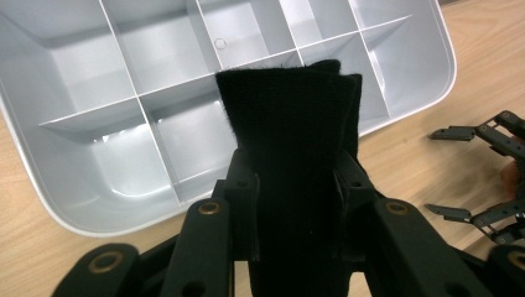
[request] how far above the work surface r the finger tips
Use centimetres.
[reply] about 14.0cm
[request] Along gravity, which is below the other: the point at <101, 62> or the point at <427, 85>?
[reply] the point at <101, 62>
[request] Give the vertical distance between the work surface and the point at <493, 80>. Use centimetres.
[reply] about 0.0cm
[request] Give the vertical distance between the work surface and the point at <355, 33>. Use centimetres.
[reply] about 5.0cm
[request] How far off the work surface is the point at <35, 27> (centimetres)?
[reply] about 1.6cm
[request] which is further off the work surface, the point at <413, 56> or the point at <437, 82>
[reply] the point at <437, 82>
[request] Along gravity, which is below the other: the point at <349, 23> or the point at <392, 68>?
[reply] the point at <392, 68>
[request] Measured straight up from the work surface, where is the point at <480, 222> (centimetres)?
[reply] about 4.8cm
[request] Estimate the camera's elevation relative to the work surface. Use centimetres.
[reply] about 24.6cm
